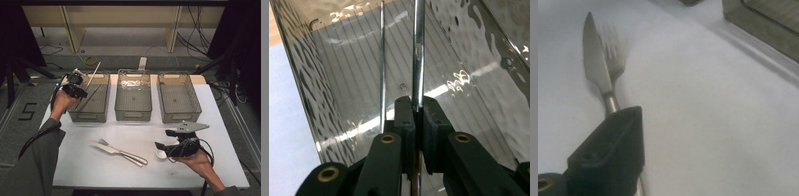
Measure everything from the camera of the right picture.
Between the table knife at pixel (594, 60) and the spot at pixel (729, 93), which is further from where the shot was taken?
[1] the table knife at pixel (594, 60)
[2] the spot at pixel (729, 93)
[1]
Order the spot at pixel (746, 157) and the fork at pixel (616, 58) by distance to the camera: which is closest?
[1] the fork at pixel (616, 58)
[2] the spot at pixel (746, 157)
[2]
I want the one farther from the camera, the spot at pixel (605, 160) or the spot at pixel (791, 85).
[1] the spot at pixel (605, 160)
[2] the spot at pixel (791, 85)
[2]
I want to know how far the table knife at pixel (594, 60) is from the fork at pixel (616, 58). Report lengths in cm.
2.7 cm
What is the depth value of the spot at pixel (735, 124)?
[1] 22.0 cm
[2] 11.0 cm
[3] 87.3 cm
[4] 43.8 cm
[1]
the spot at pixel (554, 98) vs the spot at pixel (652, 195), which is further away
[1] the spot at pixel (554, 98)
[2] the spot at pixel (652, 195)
[1]
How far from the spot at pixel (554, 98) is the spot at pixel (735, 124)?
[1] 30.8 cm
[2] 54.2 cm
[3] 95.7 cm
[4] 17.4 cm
[4]
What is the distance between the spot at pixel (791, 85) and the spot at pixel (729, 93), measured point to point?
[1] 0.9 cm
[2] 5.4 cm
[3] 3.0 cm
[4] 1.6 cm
[2]
